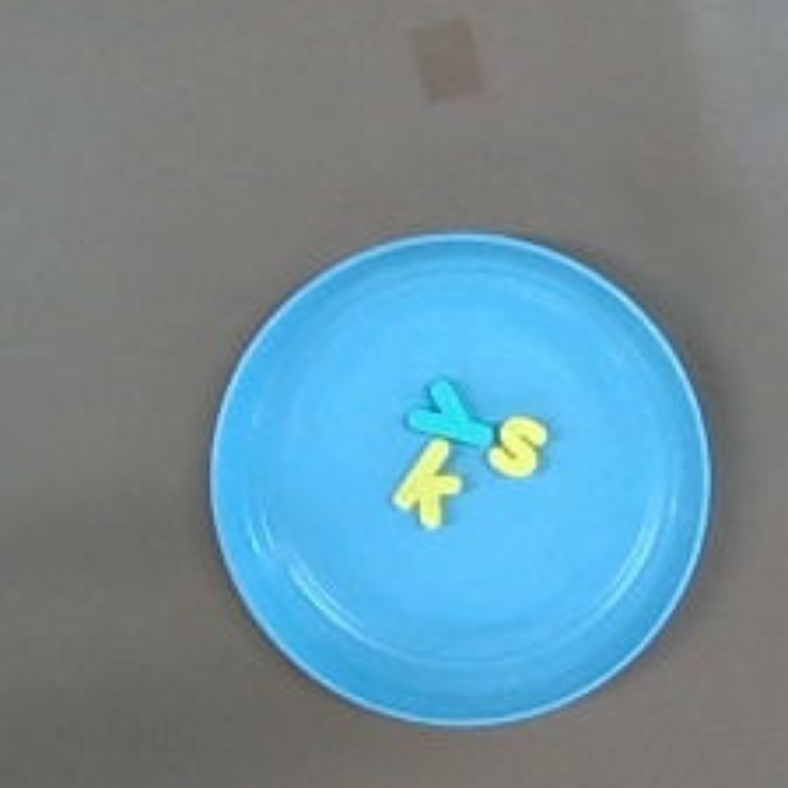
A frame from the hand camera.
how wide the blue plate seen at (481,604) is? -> 20 cm
